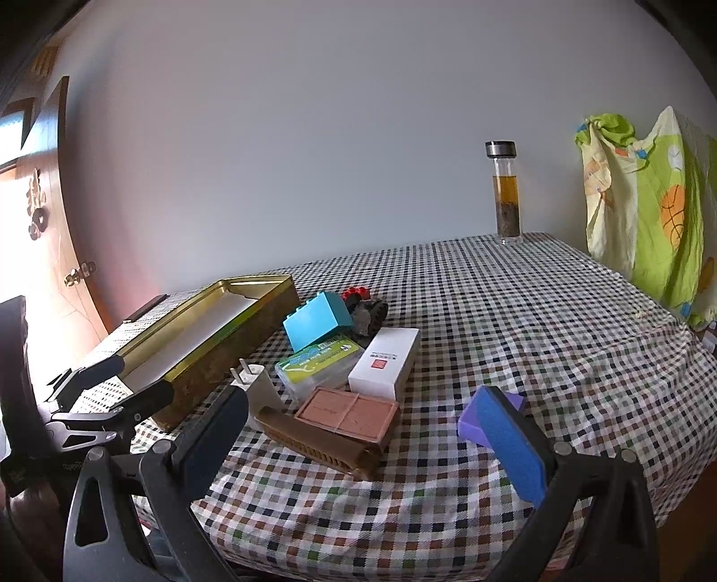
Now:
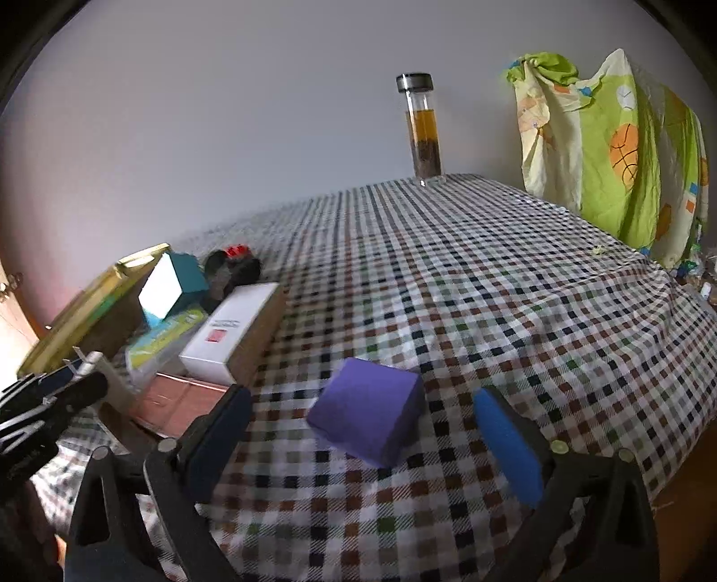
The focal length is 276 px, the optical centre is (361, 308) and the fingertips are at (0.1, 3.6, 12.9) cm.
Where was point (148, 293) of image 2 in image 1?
[295, 321]
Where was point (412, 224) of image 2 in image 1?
[502, 285]
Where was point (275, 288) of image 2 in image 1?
[417, 333]
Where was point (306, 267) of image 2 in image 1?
[424, 315]
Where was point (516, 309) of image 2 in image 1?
[577, 360]
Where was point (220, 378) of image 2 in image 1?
[383, 394]
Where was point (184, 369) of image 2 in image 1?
[344, 386]
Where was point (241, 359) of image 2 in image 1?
[399, 382]
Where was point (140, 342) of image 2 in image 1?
[292, 361]
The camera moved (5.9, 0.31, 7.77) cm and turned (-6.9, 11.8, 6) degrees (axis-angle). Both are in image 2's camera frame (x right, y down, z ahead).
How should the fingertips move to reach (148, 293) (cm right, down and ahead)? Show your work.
In image 1: (295, 321)
Lens distortion: too large to triangulate
Depth ≈ 18.6 cm
Right of the camera ≈ -18.5 cm
Down from the camera ≈ -1.3 cm
From the fingertips = (right, down, depth) - fingertips = (-18.5, -1.3, 18.6) - (0.1, 3.6, 12.9) = (-18.6, -4.9, 5.7) cm
Would the fingertips close on that exact spot? no
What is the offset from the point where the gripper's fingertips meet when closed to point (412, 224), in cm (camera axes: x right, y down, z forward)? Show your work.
In image 1: (502, 285)
Lens distortion: too large to triangulate
Depth ≈ 30.4 cm
Right of the camera ≈ 5.9 cm
Down from the camera ≈ -9.7 cm
From the fingertips = (right, down, depth) - fingertips = (5.9, -9.7, 30.4) - (0.1, 3.6, 12.9) = (5.8, -13.3, 17.5) cm
Would the fingertips close on that exact spot? no
